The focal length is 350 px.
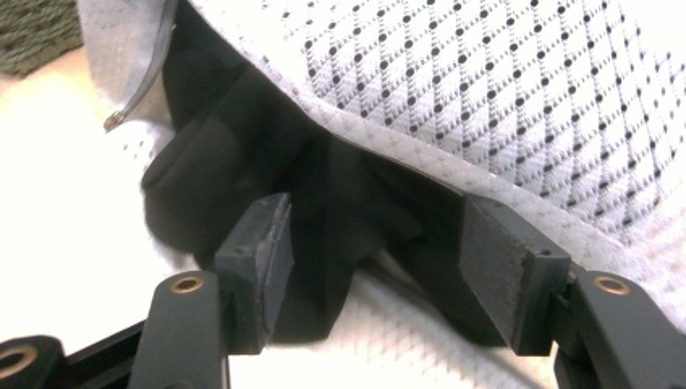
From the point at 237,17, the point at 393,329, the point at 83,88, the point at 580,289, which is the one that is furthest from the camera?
the point at 83,88

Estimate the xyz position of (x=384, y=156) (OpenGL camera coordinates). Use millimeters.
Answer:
(11, 10, -92)

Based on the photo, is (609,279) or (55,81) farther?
(55,81)

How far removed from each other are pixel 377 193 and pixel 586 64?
0.219ft

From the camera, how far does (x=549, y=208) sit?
0.283ft

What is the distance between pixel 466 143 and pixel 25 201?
0.707ft

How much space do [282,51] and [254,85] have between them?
0.03m

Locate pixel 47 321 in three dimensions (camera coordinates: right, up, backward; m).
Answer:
(-0.132, -0.057, -0.156)

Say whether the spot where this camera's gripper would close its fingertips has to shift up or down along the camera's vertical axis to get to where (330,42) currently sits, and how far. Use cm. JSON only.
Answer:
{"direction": "up", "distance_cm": 4.3}

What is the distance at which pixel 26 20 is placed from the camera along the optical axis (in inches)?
7.87

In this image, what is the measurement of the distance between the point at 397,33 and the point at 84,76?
0.23 meters

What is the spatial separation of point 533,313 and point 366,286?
0.361 feet

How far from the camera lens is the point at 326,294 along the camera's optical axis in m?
0.14

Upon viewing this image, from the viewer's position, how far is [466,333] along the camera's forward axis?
16.4cm

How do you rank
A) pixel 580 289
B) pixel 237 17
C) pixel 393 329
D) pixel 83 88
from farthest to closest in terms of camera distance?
1. pixel 83 88
2. pixel 393 329
3. pixel 237 17
4. pixel 580 289

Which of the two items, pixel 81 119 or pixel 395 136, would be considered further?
pixel 81 119

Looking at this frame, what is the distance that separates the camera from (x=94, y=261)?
0.17 metres

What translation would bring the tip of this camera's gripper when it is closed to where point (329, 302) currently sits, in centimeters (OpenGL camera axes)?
(-1.4, -3.7, -3.0)

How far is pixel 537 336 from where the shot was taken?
0.230 ft

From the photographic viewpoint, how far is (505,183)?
8.6 centimetres

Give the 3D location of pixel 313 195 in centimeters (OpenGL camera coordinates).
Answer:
(-1.0, 0.0, -12.3)

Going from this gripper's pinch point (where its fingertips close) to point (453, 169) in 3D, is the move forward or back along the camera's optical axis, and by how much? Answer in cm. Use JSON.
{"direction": "back", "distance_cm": 2.5}

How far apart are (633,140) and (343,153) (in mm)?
75

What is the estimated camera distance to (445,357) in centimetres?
16.3

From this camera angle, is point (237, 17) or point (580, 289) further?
point (237, 17)

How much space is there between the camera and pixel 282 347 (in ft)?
0.52

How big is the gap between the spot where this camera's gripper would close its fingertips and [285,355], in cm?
8.7
